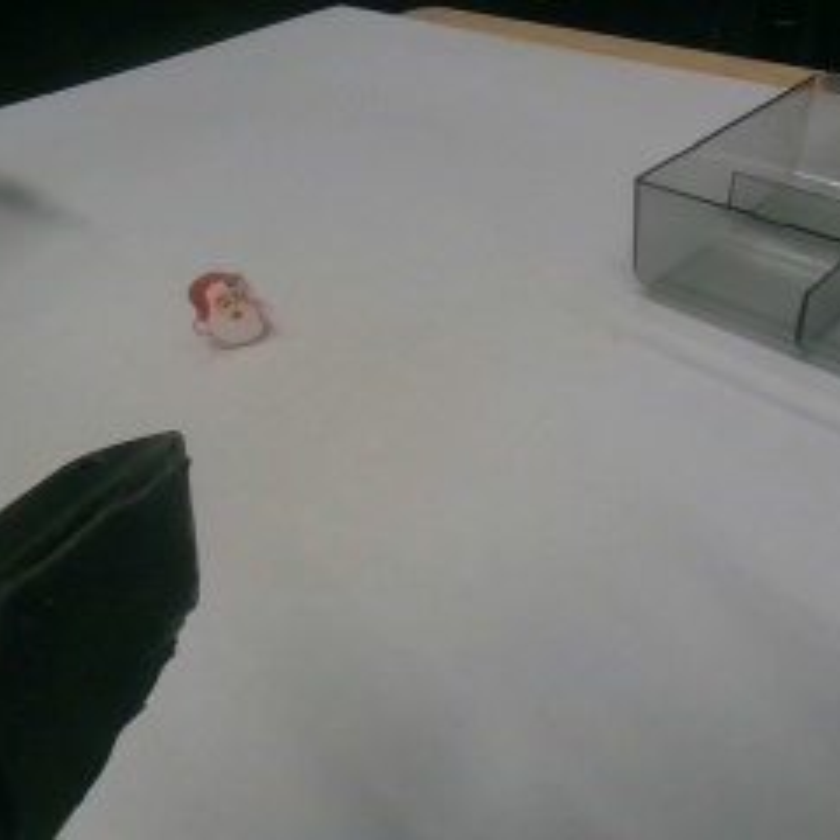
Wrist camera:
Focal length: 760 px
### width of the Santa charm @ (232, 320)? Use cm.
Close to 2.1 centimetres.

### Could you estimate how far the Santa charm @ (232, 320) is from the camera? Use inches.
10.2 inches from the camera.

